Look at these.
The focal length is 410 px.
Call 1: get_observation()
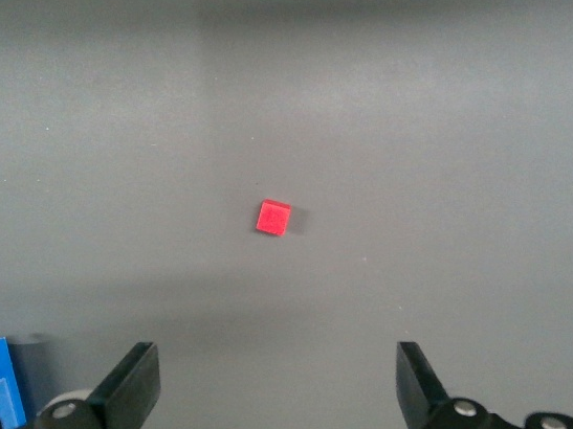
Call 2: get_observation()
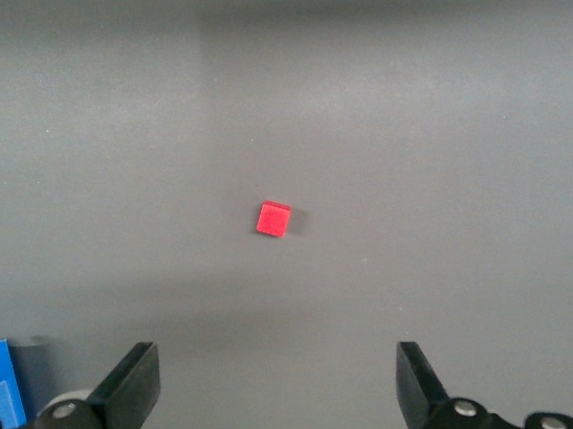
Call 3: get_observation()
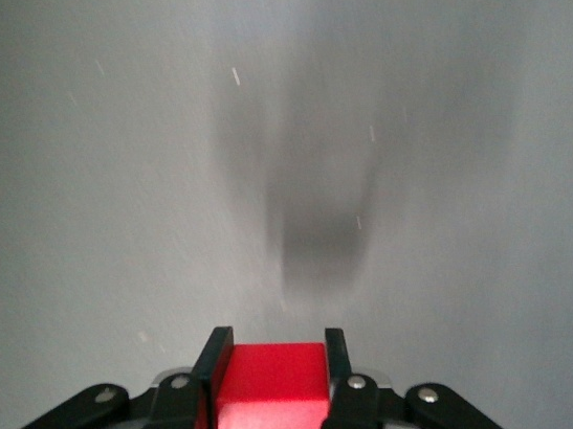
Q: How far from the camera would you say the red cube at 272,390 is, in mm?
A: 124
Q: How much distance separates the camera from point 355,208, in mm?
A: 206
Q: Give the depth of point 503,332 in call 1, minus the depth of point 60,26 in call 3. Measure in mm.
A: 379
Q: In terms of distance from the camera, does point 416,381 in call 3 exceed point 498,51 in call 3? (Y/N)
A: Y
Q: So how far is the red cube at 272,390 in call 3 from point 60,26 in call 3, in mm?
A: 186
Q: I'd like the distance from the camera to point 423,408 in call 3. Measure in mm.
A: 102
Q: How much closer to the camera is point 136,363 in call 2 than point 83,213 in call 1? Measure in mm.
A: 419
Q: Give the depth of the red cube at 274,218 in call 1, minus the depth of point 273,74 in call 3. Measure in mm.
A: 341
